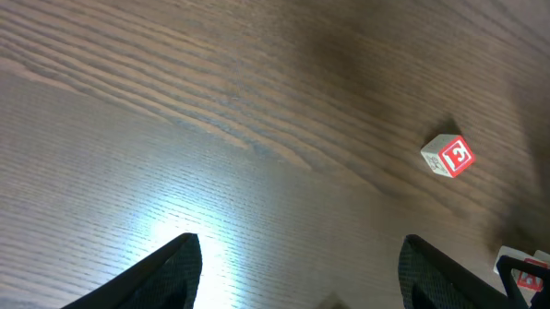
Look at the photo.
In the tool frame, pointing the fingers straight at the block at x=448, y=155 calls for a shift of 14.1 cm right and 6.1 cm down.
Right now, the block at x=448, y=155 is 23.3 cm from the gripper tips.
